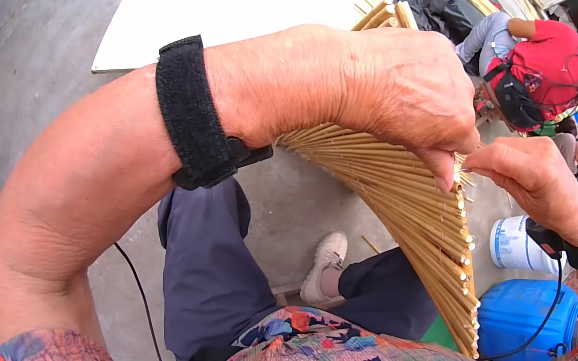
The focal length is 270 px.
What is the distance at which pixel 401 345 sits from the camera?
24.2 cm

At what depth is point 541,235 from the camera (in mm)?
191

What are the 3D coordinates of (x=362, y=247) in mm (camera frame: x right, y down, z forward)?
(235, 219, 852)

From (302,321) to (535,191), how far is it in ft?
1.070

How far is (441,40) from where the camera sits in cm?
13.0

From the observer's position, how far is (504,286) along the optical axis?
0.894 metres

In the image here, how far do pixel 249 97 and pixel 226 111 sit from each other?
1.2 centimetres

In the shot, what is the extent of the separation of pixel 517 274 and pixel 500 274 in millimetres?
245

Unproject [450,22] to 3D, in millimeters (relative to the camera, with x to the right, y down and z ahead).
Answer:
(805, -880, 1096)

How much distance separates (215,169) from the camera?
0.398ft

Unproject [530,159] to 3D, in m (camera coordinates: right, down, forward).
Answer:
(0.171, -0.020, 0.141)

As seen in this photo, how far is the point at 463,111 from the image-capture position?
0.122 meters

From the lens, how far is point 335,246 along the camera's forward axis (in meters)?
0.775

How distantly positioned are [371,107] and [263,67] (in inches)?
2.27

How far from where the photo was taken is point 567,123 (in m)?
1.042

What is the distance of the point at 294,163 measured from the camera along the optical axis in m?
0.842

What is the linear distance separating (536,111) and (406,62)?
1131mm
